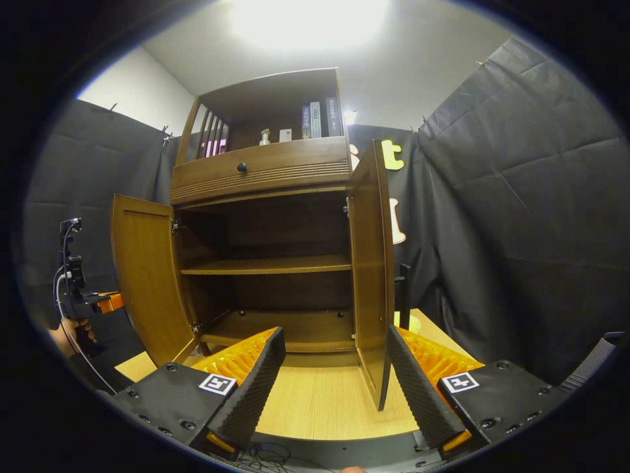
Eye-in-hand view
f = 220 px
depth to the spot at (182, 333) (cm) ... 50.8
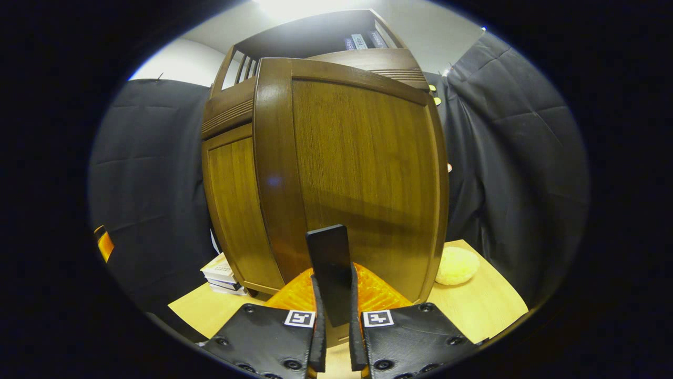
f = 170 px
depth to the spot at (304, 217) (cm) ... 15.4
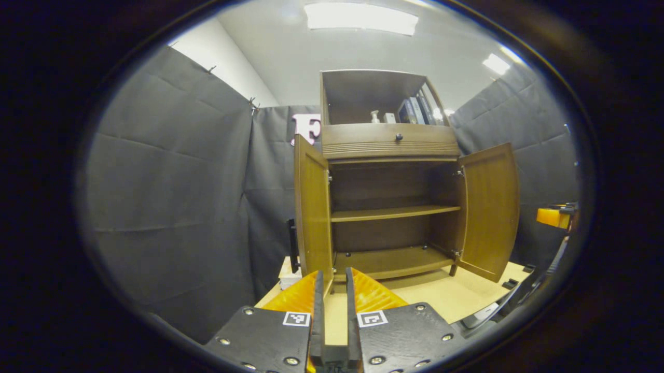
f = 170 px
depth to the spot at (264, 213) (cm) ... 119.8
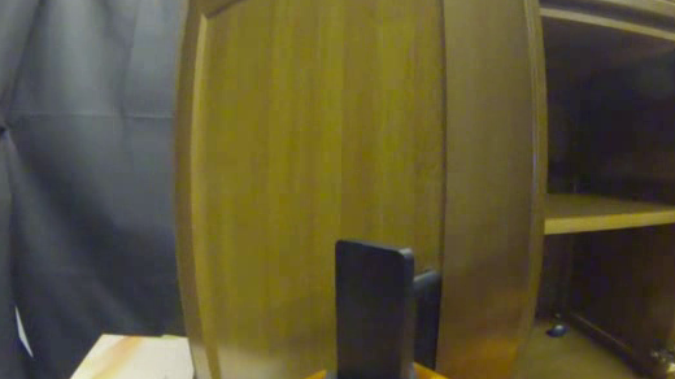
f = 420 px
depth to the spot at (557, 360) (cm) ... 56.2
